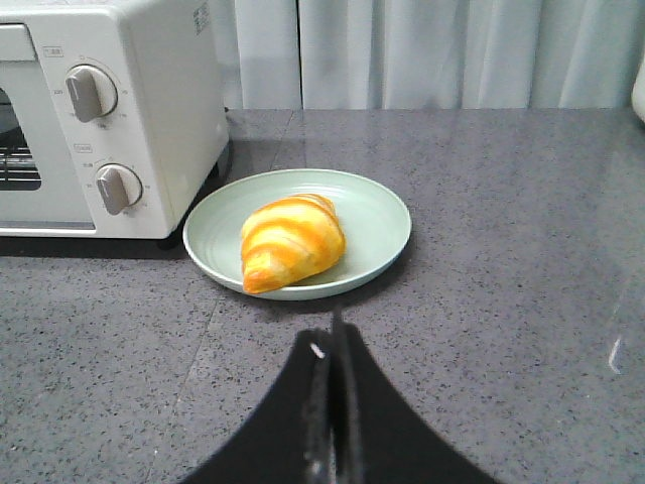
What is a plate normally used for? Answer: A plate is normally used for holding or serving food.
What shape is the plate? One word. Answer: Round
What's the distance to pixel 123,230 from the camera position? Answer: 0.413 meters
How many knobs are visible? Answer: There are two knobs visible.
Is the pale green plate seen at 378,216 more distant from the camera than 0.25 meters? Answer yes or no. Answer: Yes
